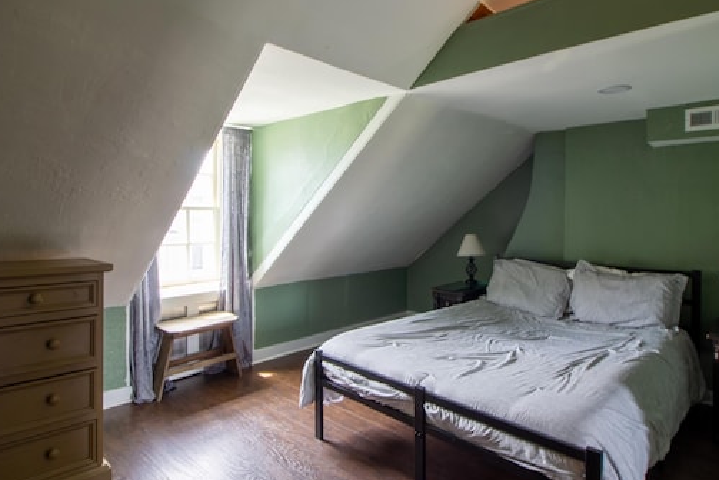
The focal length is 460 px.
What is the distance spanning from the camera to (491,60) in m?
2.36

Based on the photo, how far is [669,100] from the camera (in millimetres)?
2847

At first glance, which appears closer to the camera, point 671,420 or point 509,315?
point 671,420

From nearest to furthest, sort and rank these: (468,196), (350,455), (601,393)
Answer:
(601,393), (350,455), (468,196)

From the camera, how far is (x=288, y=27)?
2064 mm

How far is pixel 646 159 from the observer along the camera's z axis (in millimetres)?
3325

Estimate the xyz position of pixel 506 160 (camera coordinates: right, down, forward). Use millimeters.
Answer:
(1416, -759, 4301)

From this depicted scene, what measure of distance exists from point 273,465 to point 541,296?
224 cm

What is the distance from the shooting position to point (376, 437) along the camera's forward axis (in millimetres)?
2776

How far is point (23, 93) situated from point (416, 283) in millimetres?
4179

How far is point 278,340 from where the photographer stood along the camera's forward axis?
4324 mm

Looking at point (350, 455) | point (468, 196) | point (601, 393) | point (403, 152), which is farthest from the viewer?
point (468, 196)

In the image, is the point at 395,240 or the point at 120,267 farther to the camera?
the point at 395,240

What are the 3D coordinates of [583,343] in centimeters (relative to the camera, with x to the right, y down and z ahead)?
(136, 63, 270)

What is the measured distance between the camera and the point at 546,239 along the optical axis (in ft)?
13.4

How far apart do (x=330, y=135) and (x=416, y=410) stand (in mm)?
1967

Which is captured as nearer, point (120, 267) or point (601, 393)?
point (601, 393)

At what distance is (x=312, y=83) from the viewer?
2.71 m

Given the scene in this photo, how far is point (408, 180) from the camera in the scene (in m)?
3.69

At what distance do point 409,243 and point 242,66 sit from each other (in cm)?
304

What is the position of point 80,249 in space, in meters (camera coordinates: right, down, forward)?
(-1.51, 0.05, 2.63)

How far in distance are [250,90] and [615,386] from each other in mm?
2568

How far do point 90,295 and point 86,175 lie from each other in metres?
0.57
